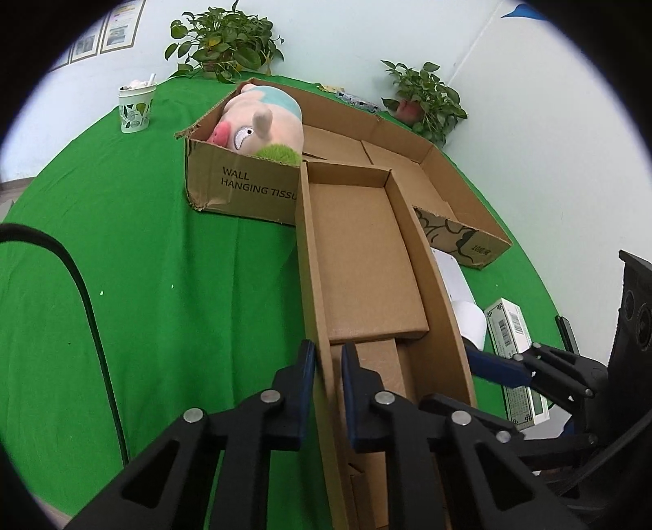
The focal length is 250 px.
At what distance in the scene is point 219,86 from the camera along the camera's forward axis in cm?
52.8

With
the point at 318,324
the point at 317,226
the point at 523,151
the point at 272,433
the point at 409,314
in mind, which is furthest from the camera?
the point at 523,151

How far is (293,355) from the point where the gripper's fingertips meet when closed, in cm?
6.6

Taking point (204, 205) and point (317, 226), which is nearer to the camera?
point (317, 226)

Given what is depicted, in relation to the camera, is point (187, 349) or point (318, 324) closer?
point (318, 324)

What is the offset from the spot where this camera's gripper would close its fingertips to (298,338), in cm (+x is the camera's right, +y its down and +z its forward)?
(-2.5, 0.9, 6.5)

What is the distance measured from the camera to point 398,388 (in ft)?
0.439

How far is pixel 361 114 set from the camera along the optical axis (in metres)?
0.444

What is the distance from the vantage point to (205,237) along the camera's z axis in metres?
0.212

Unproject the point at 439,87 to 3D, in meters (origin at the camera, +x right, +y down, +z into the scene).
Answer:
(0.515, -0.919, 0.820)

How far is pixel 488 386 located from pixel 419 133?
107.7 cm

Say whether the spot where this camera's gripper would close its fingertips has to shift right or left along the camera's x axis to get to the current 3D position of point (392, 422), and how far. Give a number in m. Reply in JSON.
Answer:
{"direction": "right", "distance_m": 0.019}

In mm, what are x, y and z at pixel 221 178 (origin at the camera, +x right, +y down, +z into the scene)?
(-93, -89, 186)

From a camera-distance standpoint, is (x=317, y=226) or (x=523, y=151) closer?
(x=317, y=226)

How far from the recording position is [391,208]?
19.6cm

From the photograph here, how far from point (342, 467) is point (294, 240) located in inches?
8.36

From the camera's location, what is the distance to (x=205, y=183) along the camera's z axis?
18.7 centimetres

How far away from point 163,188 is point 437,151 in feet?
1.823

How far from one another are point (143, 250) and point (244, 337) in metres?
0.125

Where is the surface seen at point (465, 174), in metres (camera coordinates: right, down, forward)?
(0.580, -0.463, 0.882)

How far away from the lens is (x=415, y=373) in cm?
15.5

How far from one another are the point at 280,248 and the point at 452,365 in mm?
184

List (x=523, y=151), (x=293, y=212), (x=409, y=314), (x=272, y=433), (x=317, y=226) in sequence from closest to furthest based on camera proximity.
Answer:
1. (x=272, y=433)
2. (x=409, y=314)
3. (x=317, y=226)
4. (x=293, y=212)
5. (x=523, y=151)

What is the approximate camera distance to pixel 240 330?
0.180m

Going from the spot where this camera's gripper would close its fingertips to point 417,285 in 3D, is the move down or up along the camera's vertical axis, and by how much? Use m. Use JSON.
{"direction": "up", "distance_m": 0.033}

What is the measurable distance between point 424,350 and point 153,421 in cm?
18.7

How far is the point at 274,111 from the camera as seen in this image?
21.2 centimetres
